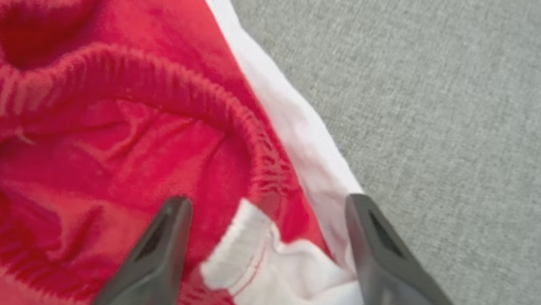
Prompt: I'd like the distance from the camera to pixel (496, 232).
(A) 11.6cm
(B) 25.4cm
Response: A

Prompt: Estimate how far from the lens pixel (111, 100) is.
(A) 19.8cm
(B) 35.3cm
(C) 6.2cm
(D) 11.1cm
Response: D

Prompt: State how much farther from the camera pixel (465, 140) is than pixel (161, 284).
(A) 16.5cm
(B) 9.0cm
(C) 4.9cm
(D) 30.5cm
Response: C

Prompt: How far off is pixel (431, 216) from whoever took this picture?
(A) 11.8cm
(B) 34.5cm
(C) 20.2cm
Response: A

Prompt: Tell me the distance from the viewpoint to pixel (412, 84).
(A) 18.6cm
(B) 26.3cm
(C) 9.4cm
(D) 13.2cm
Response: D

Prompt: depth from camera for pixel (251, 114)
(A) 10.7cm
(B) 5.4cm
(C) 3.9cm
(D) 7.6cm
Response: A

